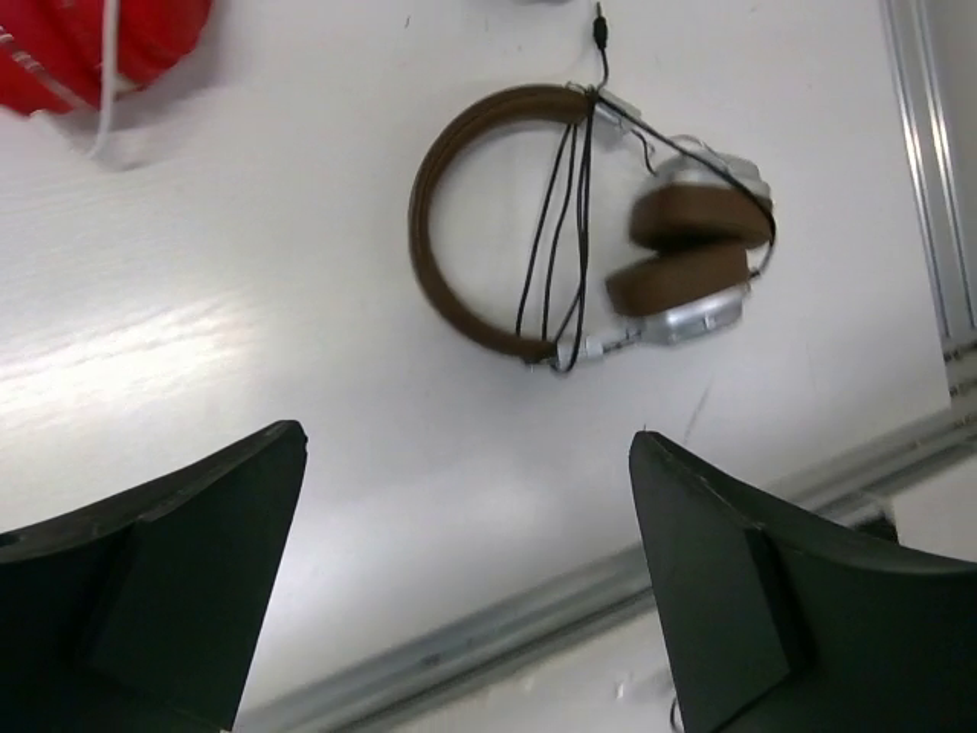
- Which of the two gets the larger horizontal pixel coordinate, the headphones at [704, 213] or the brown headband?
Options: the brown headband | the headphones
- the headphones
- To make the brown headband bump the headphones by a sideways shove, should the shove go leftward or rightward, as the camera sees it?
Options: leftward | rightward
- rightward
